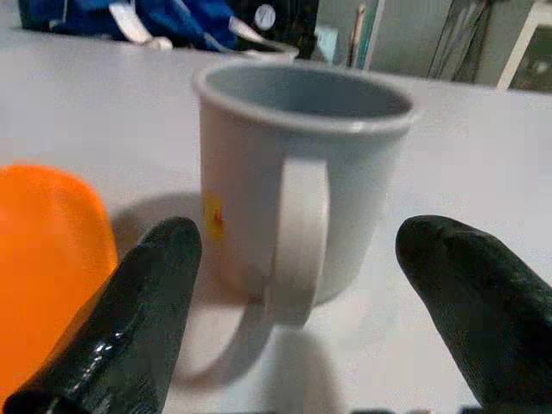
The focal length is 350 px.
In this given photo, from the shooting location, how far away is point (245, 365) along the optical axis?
0.115 metres

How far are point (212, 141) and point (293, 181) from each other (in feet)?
0.129

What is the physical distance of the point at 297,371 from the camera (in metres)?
0.115

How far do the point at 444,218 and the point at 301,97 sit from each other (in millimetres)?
93

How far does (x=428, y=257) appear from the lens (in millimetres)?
89

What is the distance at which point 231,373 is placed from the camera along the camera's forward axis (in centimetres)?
11.2

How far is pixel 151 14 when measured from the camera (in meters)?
0.640

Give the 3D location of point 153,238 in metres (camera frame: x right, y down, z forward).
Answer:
(-0.029, 0.007, 0.082)

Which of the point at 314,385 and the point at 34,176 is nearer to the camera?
the point at 314,385

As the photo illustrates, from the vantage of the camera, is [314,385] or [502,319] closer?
[502,319]

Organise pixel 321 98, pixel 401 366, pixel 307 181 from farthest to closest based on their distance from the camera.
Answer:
pixel 321 98 > pixel 401 366 > pixel 307 181

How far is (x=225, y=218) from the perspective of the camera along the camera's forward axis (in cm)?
12.6

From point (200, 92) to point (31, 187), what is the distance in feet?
0.384

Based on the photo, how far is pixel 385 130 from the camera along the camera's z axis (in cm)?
10.4

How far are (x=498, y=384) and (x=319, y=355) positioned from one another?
0.062 metres

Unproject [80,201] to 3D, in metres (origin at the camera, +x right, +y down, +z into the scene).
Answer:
(-0.094, -0.002, 0.169)

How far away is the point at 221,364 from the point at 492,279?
8.4cm

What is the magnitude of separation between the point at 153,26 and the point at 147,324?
71.2 cm

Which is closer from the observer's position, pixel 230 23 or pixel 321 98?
pixel 321 98

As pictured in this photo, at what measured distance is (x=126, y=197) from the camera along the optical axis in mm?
186

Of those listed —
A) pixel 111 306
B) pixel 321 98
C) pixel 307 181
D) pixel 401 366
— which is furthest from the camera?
pixel 321 98

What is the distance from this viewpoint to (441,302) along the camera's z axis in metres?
0.083

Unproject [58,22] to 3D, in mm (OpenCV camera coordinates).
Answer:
(-408, -345, 653)
